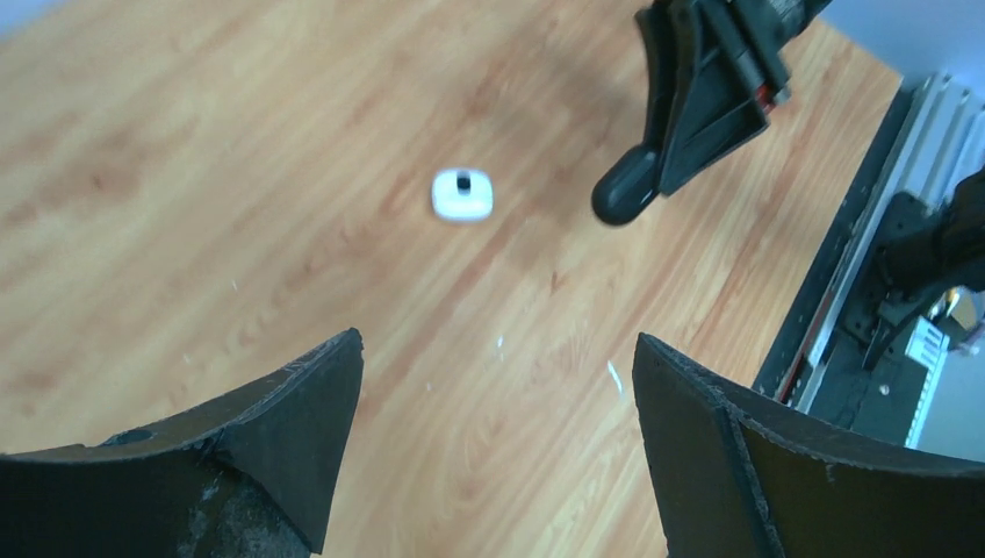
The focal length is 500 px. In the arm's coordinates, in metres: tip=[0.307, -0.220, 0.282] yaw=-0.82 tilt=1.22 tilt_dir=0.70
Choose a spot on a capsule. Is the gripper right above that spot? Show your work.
Capsule: at (623, 198)
Spot straight below the gripper: (445, 413)
Gap right in the picture ≈ 0.109 m
Gap up in the picture ≈ 0.138 m
Picture right, in the arm's axes = (cos(yaw), sin(yaw)) = (cos(-0.82), sin(-0.82)) = (0.682, -0.731)
Picture up, in the arm's axes = (-sin(yaw), cos(yaw)) = (0.731, 0.682)
Move = gap right × picture right + gap up × picture up = 0.109 × (0.682, -0.731) + 0.138 × (0.731, 0.682) = (0.175, 0.014) m
New position = tip + move = (0.307, -0.220) + (0.175, 0.014) = (0.482, -0.206) m
Distance to move = √(0.175² + 0.014²) = 0.176 m
Lined up (within 0.02 m)? 0.176 ≥ 0.02, so no
